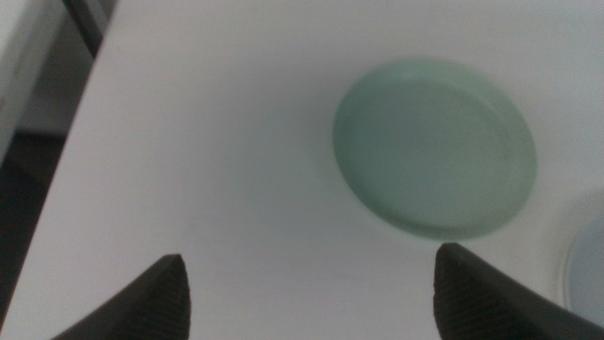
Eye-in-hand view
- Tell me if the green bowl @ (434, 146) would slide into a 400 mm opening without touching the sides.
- yes
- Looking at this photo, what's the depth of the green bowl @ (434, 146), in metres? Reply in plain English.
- Looking through the camera, the green bowl @ (434, 146) is about 0.398 m away.
